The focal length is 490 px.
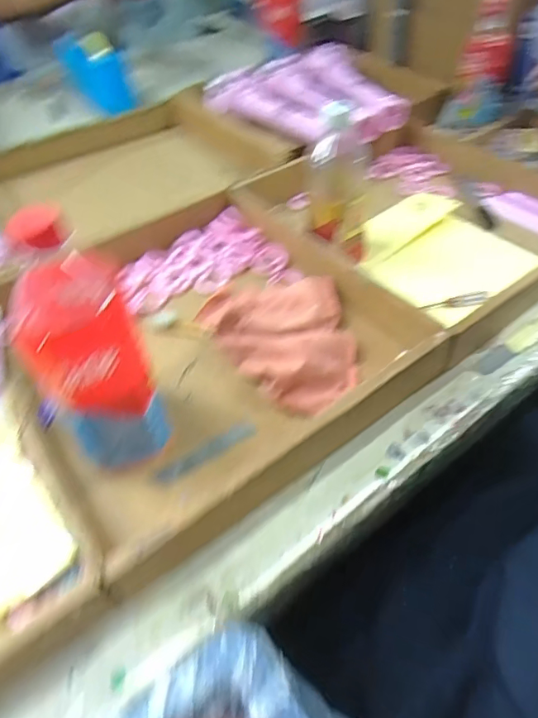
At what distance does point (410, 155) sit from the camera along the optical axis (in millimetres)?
765

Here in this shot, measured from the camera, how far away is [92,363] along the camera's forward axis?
333mm

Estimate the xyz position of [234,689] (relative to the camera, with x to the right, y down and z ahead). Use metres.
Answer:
(-0.021, 0.200, 0.306)

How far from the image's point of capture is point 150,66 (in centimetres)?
116.1

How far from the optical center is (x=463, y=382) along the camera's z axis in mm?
478

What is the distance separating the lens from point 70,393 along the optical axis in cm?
35.1

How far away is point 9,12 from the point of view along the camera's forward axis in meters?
1.09

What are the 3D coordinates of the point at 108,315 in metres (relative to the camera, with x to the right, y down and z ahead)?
(-0.107, -0.029, 0.330)

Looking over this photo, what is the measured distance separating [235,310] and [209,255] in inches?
5.15

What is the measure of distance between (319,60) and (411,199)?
41.0 cm

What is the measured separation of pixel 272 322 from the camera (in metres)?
0.50

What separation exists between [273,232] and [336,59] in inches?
19.82

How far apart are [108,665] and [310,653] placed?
22.0 cm

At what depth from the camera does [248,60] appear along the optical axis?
118.3cm

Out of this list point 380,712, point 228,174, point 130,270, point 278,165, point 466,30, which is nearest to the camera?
point 380,712

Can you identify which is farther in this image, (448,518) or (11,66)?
(11,66)

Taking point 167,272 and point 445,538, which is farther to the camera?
point 167,272

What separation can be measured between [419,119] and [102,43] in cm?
60.5

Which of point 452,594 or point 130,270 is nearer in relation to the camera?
point 452,594

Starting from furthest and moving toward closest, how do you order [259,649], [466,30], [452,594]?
1. [466,30]
2. [452,594]
3. [259,649]

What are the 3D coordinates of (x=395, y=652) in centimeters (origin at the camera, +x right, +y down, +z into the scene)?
(12.2, 28.1, 47.9)

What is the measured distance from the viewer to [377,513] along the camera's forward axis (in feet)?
1.34

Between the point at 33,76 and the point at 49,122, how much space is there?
0.44 meters
